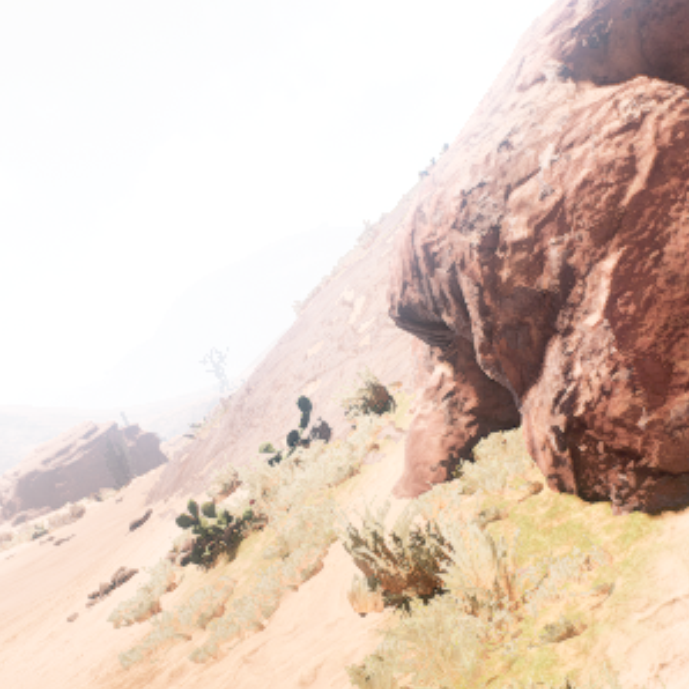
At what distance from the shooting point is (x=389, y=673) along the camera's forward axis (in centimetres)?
274

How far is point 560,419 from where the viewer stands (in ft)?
10.8

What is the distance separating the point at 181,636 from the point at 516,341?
2958 mm

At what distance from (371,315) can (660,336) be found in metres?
6.25

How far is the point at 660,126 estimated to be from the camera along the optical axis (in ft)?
10.7

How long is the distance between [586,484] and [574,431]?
269mm

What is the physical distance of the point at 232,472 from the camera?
337 inches

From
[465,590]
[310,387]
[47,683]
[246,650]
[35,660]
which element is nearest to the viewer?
[465,590]

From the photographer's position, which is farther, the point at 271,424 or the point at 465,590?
the point at 271,424

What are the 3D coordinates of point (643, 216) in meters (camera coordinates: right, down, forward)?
(1.24, -0.52, 3.19)

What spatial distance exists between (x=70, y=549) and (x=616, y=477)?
15.9 m

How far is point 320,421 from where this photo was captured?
8029mm

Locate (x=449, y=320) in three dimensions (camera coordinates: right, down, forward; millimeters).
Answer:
(590, -122, 4268)

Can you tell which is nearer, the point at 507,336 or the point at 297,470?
the point at 507,336

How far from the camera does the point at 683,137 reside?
3203 millimetres

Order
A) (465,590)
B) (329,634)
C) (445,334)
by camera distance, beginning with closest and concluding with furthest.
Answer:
(465,590)
(329,634)
(445,334)

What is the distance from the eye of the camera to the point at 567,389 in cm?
326

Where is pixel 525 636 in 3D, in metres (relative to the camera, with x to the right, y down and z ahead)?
(0.67, 1.09, 2.69)

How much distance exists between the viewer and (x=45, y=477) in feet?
159

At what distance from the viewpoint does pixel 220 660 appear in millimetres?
4176

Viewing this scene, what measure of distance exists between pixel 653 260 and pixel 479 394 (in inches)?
68.4

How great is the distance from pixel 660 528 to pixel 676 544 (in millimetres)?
142
